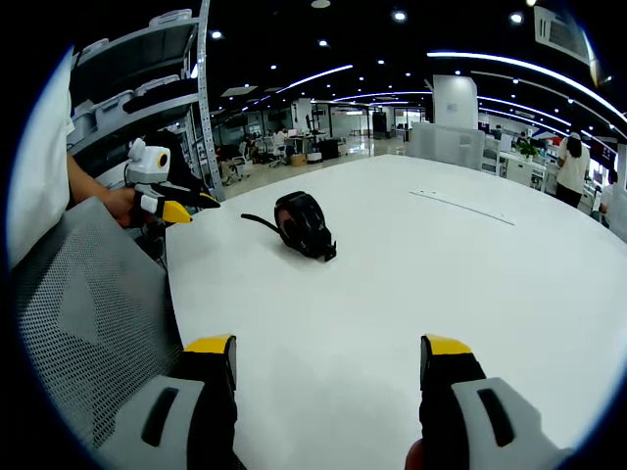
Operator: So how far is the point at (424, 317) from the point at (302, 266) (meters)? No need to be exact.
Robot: approx. 0.17 m
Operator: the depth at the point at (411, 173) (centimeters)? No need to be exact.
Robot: approx. 70 cm
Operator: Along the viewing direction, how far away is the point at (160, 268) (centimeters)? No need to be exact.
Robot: approx. 30 cm
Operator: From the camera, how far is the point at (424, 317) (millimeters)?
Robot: approx. 191 mm
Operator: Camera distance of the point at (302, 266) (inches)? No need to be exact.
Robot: approx. 11 in
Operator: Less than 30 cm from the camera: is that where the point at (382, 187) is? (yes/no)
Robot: no
